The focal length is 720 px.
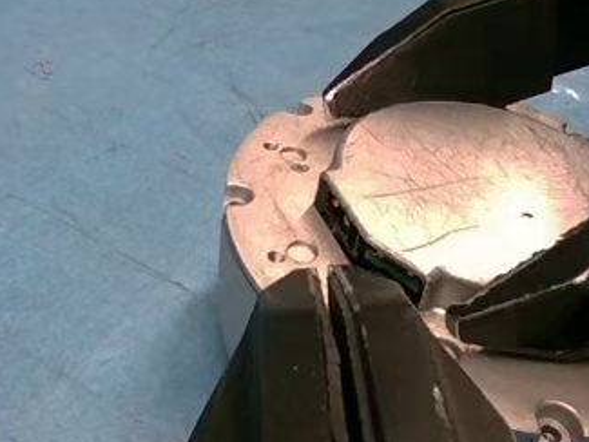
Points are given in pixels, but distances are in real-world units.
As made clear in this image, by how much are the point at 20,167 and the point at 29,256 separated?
34 millimetres

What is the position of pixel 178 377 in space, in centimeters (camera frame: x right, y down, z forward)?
(-2.3, 3.2, 14.3)

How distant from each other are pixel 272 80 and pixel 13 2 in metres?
0.103

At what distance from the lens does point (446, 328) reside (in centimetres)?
11.2

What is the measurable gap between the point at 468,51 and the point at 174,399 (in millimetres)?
93

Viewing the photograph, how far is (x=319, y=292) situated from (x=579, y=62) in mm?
104

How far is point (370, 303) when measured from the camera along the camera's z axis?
0.084 meters

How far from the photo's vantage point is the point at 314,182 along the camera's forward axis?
0.137m

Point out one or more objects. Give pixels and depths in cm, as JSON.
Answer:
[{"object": "motor housing", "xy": [260, 241], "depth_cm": 12.5}]

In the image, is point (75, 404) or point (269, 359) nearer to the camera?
point (269, 359)

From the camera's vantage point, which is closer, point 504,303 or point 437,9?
point 504,303

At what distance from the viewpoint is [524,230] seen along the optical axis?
12.5cm

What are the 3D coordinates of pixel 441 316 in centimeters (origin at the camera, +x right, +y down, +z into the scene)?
(2.3, 1.5, 11.4)

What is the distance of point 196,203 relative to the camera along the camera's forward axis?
0.184 metres

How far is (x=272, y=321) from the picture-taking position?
8.0cm

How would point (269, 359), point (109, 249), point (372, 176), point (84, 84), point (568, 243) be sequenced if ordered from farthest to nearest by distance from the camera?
point (84, 84) → point (109, 249) → point (372, 176) → point (568, 243) → point (269, 359)

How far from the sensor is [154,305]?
0.156 metres

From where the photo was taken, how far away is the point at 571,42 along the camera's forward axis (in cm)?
15.6
